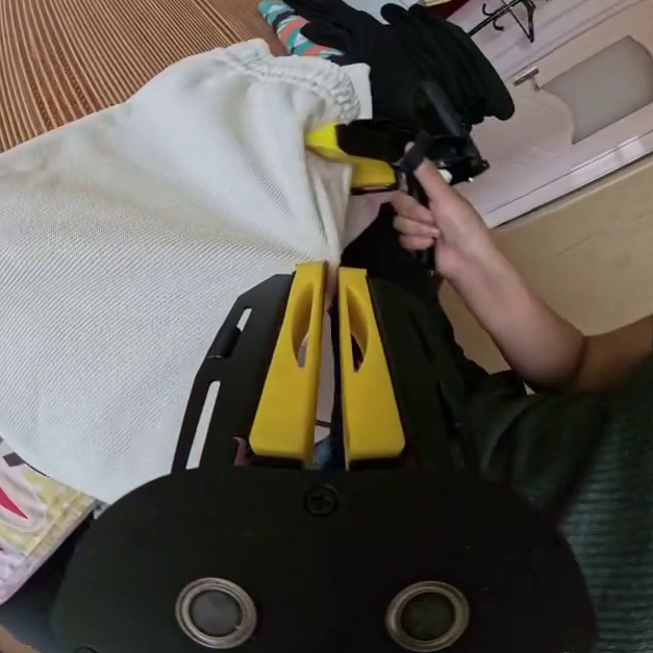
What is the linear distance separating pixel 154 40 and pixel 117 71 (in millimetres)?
112

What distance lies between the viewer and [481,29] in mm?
1133

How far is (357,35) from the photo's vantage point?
14.74 inches

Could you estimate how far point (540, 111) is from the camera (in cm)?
144.7

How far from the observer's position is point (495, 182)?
2.110 m

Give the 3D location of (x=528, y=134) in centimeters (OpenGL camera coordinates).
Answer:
(161.0, 142.9, -163.9)

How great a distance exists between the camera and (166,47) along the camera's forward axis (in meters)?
0.274

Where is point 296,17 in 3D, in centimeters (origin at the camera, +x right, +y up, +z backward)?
(-6.8, 60.5, -36.8)

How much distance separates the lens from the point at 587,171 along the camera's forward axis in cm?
162.8

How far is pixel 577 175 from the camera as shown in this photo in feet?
5.589

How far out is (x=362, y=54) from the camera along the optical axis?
38.4cm

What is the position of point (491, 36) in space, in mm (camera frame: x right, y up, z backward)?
(1155, 1922, -1155)

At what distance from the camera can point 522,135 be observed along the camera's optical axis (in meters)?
1.667
